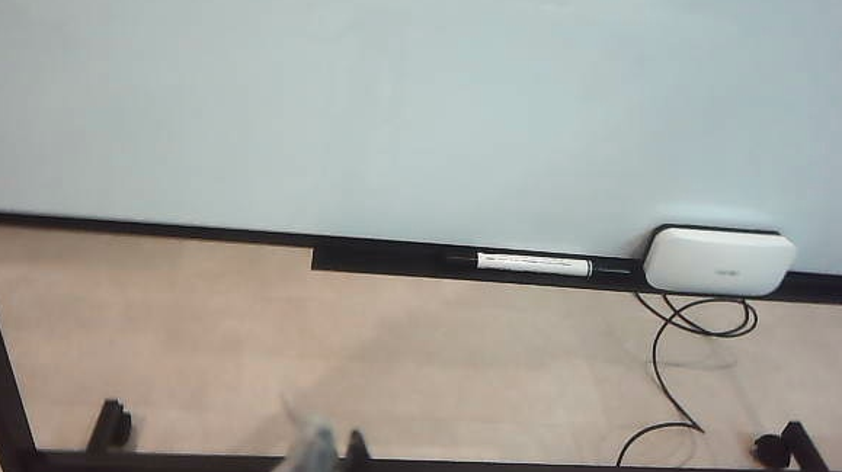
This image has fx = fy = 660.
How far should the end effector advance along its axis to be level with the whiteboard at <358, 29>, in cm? Still 42.1 cm.
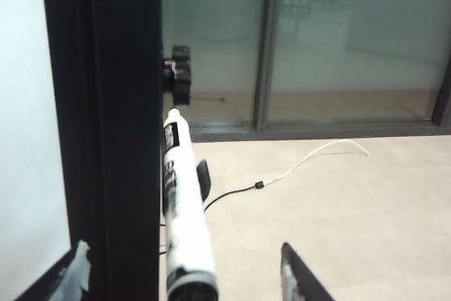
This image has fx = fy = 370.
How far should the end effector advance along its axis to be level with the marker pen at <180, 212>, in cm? Still 3.1 cm.
